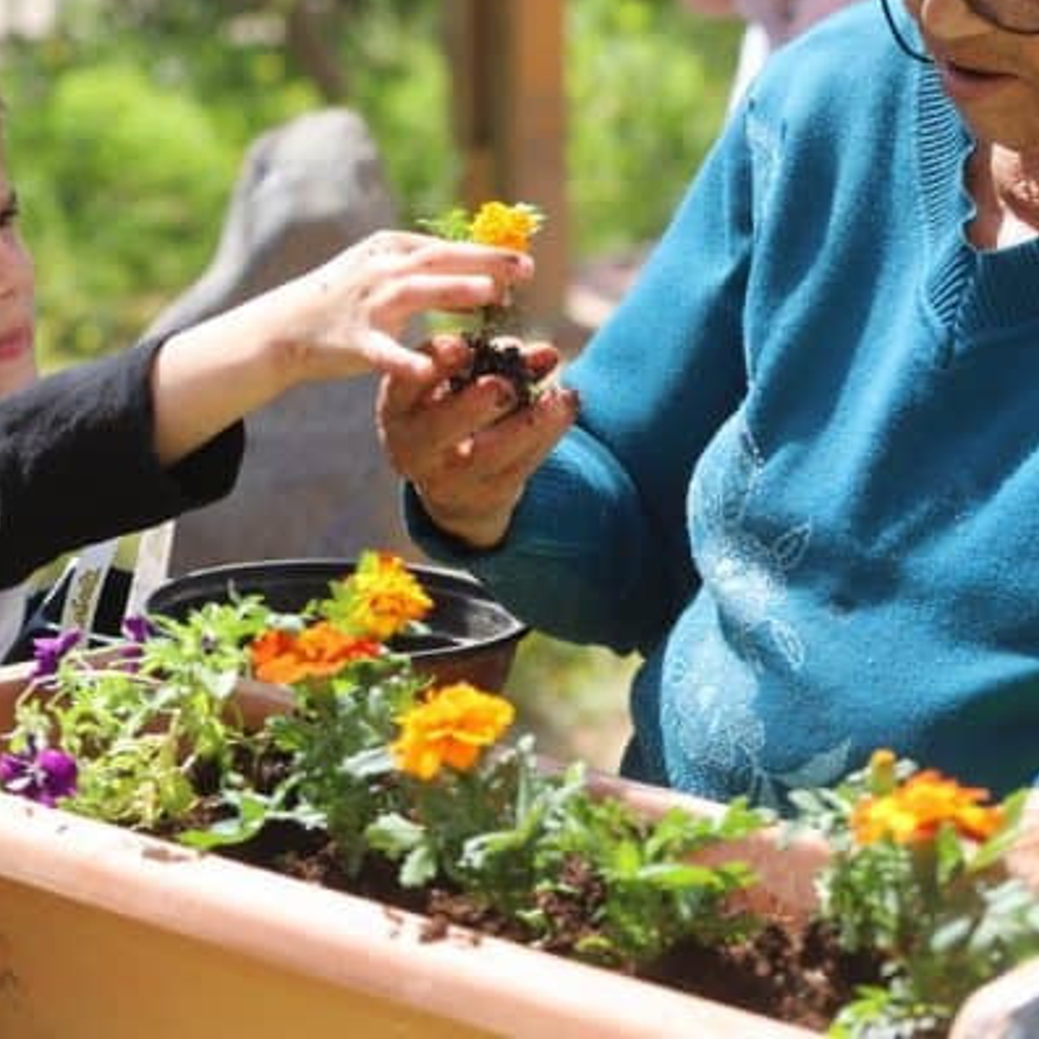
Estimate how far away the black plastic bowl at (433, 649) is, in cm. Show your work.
Edges: (163, 587), (514, 664)
True size: about 30.0 cm
Size in the image = sqrt((514 - 163)^2 + (664 - 587)^2) = 359 px
Focal length: about 3310 px
Depth = focal length * true size / size in the image = 3310 * 30.0 / 359 = 276.6 cm
